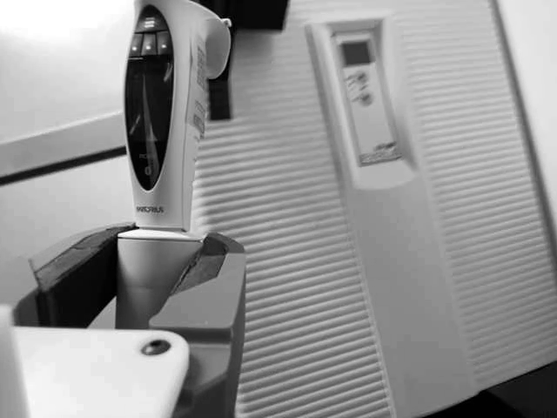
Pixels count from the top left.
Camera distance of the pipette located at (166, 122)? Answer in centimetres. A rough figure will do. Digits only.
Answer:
12
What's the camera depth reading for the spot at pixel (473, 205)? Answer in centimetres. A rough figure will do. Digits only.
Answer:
34
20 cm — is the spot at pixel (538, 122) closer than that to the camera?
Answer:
Nope
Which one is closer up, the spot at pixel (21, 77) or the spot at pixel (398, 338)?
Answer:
spot at pixel (398, 338)
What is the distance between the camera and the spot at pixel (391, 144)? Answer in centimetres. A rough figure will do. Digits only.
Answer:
32
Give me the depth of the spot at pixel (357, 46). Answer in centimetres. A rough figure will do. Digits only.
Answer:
33
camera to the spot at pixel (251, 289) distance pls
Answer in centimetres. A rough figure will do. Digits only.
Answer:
31
